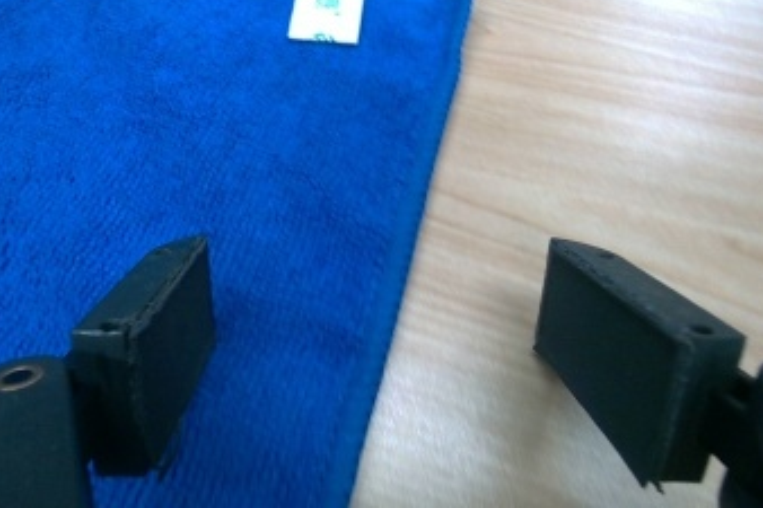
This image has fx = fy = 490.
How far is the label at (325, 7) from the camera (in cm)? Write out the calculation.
True size ≈ 2.1 cm
Opposite edges: (294, 3), (361, 13)
Size in pixels = √((361 - 294)² + (13 - 3)²) = 68 px
Distance = focal length · true size / size in pixels = 490 · 2.1 / 68 = 15.1 cm
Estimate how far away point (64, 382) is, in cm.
6.0
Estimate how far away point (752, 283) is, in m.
0.112
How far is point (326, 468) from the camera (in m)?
0.093
